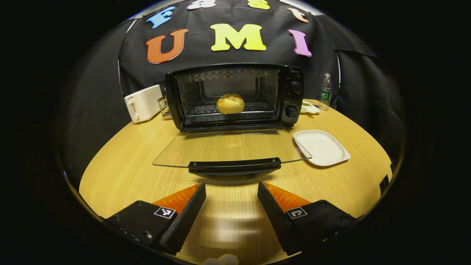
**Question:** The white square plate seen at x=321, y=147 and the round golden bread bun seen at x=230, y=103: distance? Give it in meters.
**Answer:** Best guess: 0.247 meters.

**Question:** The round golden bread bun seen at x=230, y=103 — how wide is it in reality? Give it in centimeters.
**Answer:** The round golden bread bun seen at x=230, y=103: about 6.5 centimeters.

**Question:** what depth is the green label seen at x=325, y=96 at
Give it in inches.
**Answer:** 14.9 inches, roughly.

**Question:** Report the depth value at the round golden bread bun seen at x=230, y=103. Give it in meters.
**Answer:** 0.252 meters from the camera.

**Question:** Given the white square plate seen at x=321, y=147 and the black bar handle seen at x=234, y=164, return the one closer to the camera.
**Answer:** It's the black bar handle.

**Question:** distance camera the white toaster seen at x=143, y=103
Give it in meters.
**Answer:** 0.351 meters, roughly.

